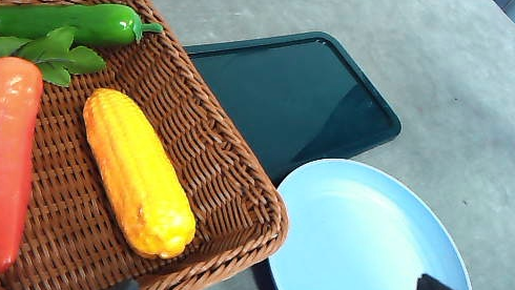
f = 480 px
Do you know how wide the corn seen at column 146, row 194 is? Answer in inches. 1.7 inches
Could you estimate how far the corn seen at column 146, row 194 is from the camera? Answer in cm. 29.6 centimetres
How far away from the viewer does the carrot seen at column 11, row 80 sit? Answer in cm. 30.3 centimetres
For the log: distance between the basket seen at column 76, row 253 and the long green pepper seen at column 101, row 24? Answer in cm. 17.2 centimetres
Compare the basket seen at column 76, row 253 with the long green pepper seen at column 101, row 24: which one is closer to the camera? the basket
